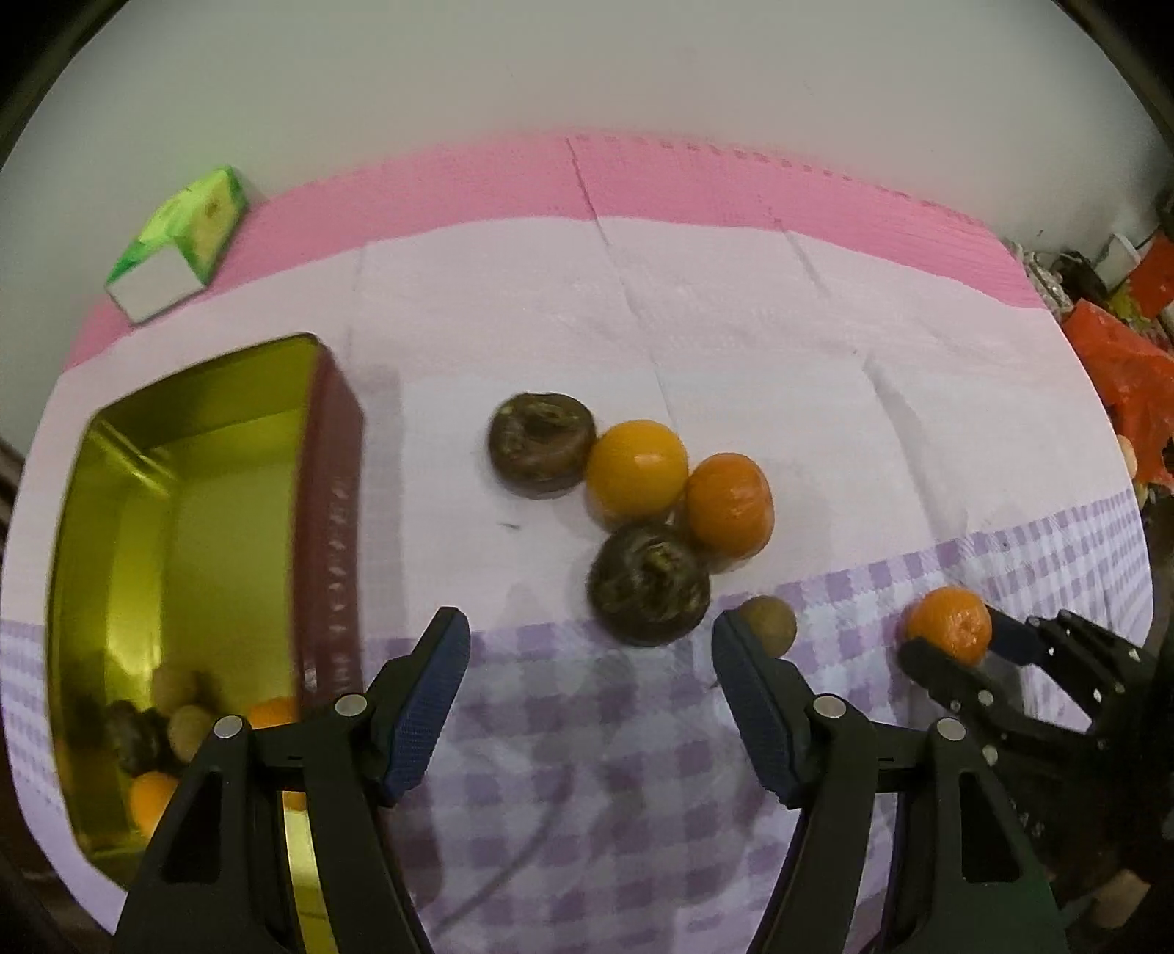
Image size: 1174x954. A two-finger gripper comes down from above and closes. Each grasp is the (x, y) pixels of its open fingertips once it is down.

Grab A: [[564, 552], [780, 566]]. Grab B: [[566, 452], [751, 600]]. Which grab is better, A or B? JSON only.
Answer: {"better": "A", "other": "blocked"}

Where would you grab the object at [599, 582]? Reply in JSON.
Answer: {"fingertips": [[555, 556], [779, 526]]}

